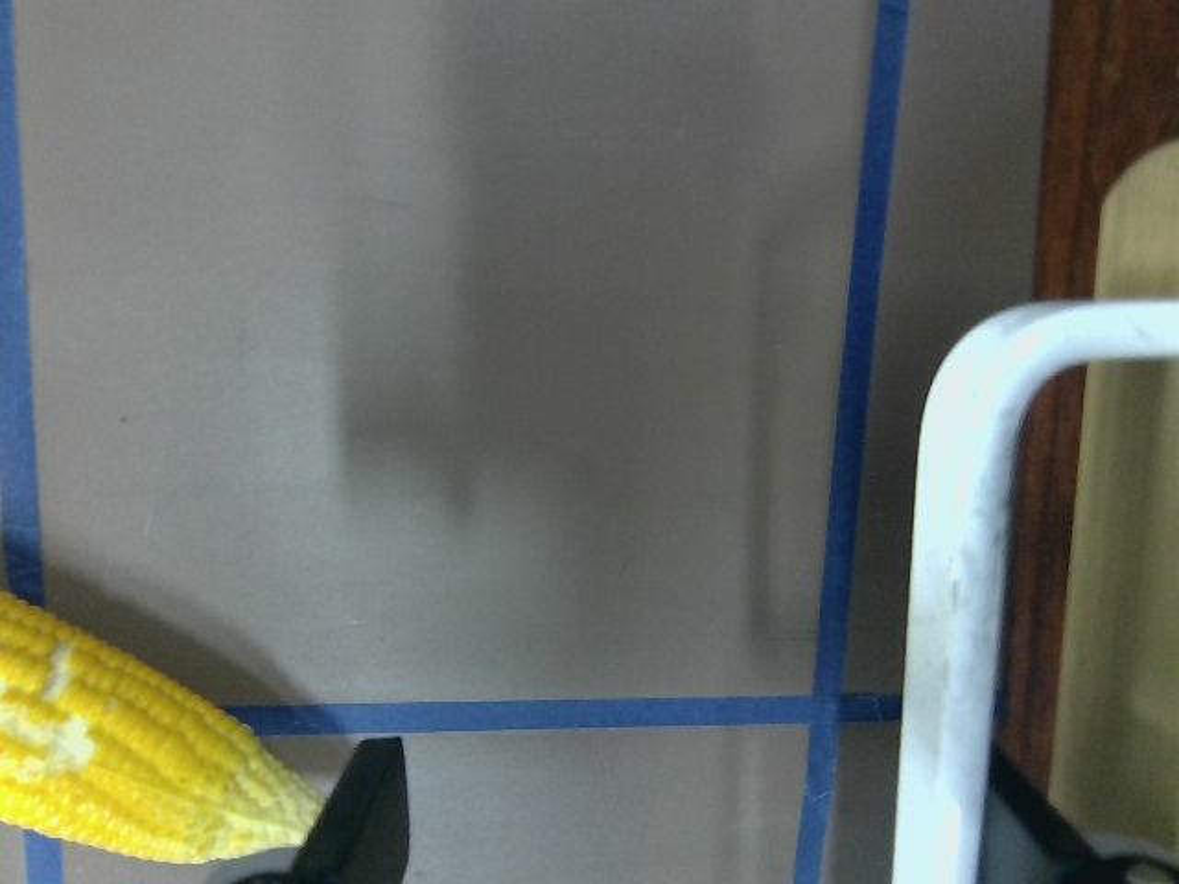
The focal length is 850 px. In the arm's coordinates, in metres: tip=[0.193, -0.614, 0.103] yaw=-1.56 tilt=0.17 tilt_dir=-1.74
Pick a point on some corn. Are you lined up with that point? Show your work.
Corn: at (120, 763)
Spot straight below the gripper: (578, 580)
Error right in the picture ≈ -0.123 m
Error up in the picture ≈ -0.026 m
Picture right, in the arm's axes = (cos(yaw), sin(yaw)) = (cos(-1.56), sin(-1.56)) = (0.011, -1.000)
Picture up, in the arm's axes = (-sin(yaw), cos(yaw)) = (1.000, 0.011)
Move = error right · picture right + error up · picture up = -0.123 · (0.011, -1.000) + (-0.026) · (1.000, 0.011) = (-0.027, 0.123) m
New position = tip + move = (0.193, -0.614) + (-0.027, 0.123) = (0.166, -0.491) m
Distance to move = √((-0.027)² + 0.123²) = 0.126 m
Lined up (within 0.02 m)? 0.126 ≥ 0.02, so no
